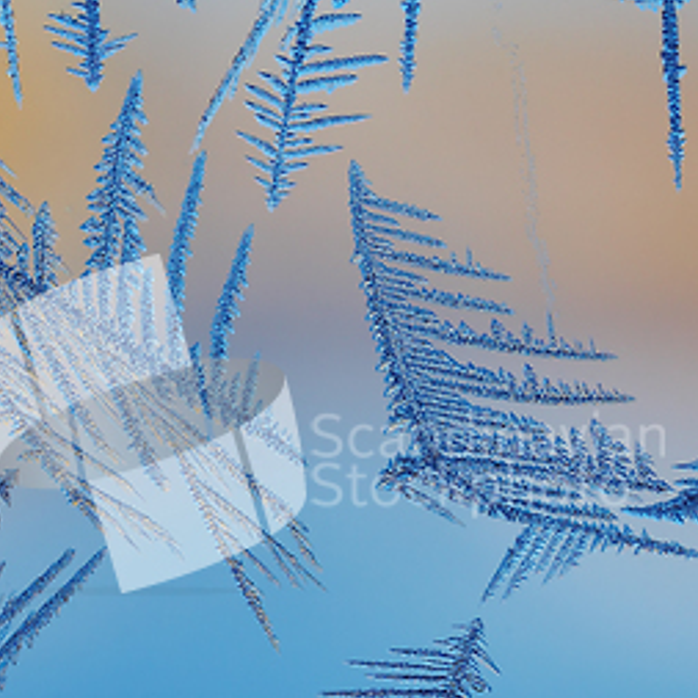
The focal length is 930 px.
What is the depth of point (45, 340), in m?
0.05
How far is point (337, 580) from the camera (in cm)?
5.1
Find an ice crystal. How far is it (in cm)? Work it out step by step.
Location: (478, 429)
Opposite edges: (351, 164), (589, 550)
Apparent span = √((589 − 351)² + (550 − 164)²) = 453 px
Actual span ≈ 2.4 cm
Depth = focal length × actual span ÷ apparent span = 930 × 2.4 ÷ 453 = 4.9 cm
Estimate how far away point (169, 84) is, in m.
0.05
